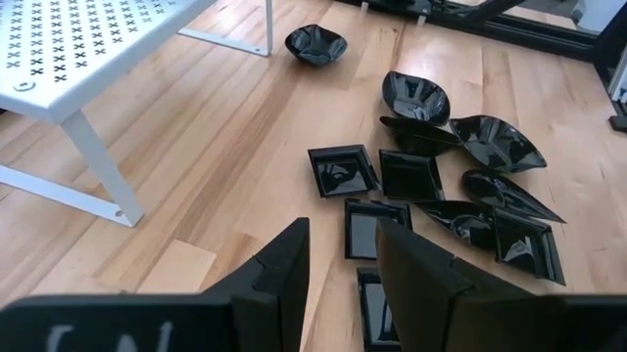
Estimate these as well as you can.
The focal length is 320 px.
With respect to the gripper tips, the lateral displacement of the dark plate at pixel (497, 145) is 19.3 cm right.
Measured along the approach axis, the fingertips are short of the dark plate at pixel (497, 145) by 25.1 cm.
The lateral correction needed for the square black plate at pixel (345, 174) is to the right.
The forward offset of the square black plate at pixel (345, 174) from the gripper's fingertips along the approach axis is 21.2 cm.
